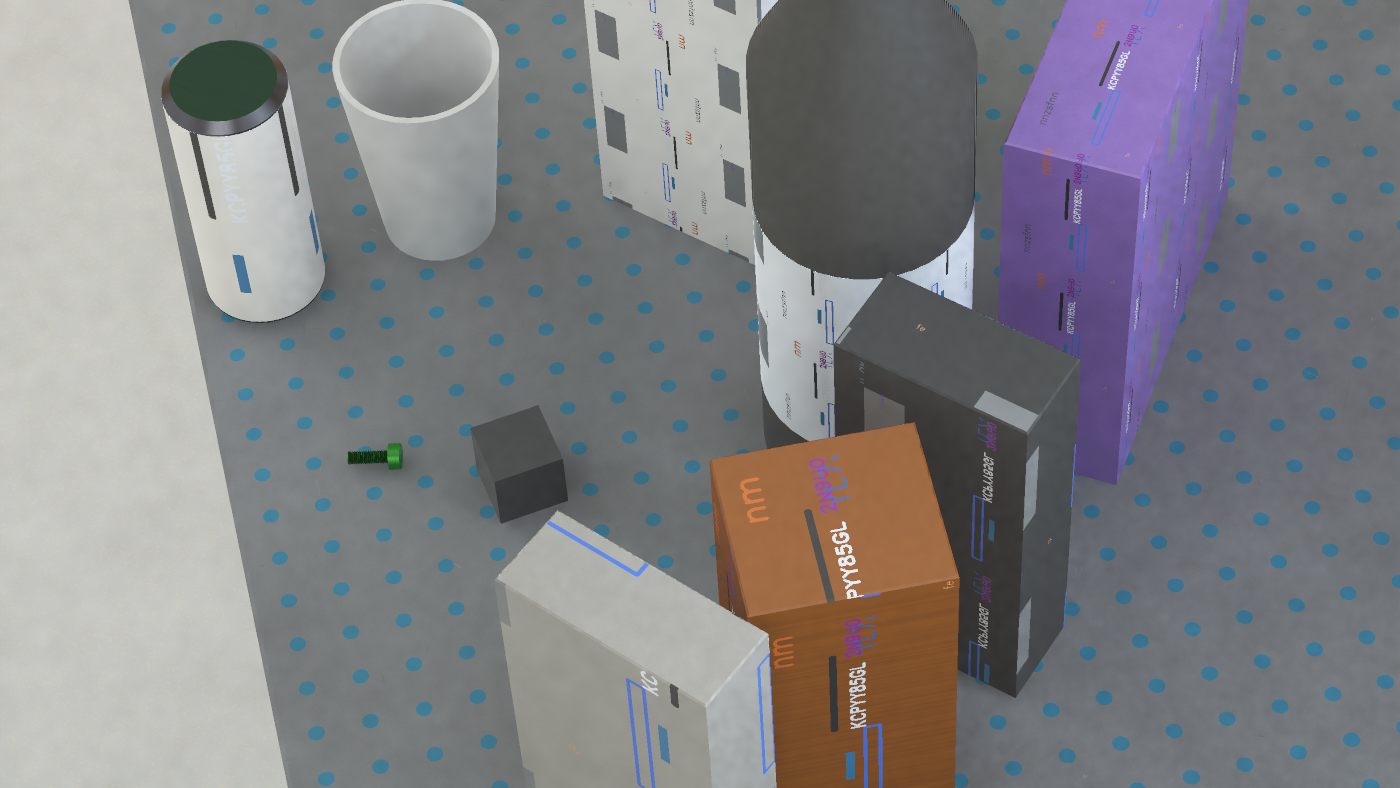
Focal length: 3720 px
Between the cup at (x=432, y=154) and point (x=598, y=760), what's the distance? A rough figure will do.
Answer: 1 foot.
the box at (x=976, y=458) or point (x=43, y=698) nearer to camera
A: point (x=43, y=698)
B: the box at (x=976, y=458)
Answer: B
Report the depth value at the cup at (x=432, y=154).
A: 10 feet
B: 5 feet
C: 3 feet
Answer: B
